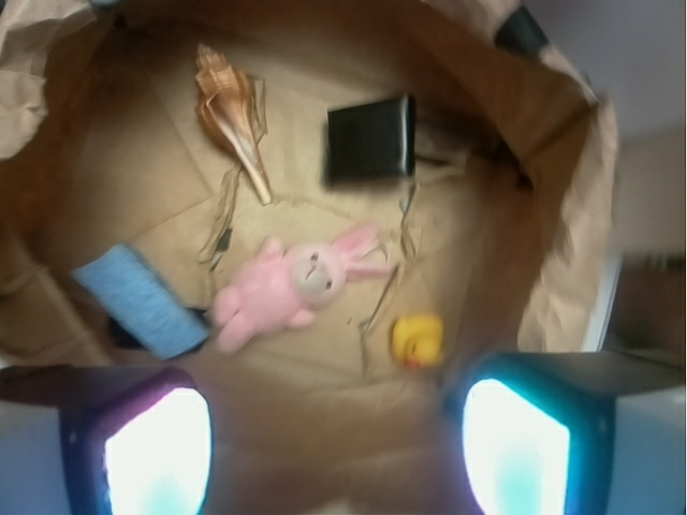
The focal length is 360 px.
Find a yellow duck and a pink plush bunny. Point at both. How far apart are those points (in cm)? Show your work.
Yellow duck: at (415, 335), depth ≈ 20.9 cm
Pink plush bunny: at (275, 292), depth ≈ 18.5 cm
Gap in the image plane ≈ 8.4 cm
Depth gap = 20.9 - 18.5 = 2.4 cm
Straight-line distance = √(gap in the image plane² + depth gap²) = √(8.4² + 2.4²) = 8.7 cm
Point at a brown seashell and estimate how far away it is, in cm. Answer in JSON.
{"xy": [225, 106], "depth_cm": 18.4}
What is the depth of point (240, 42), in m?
0.200
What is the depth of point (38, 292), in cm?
13.4
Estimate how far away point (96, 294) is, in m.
0.176
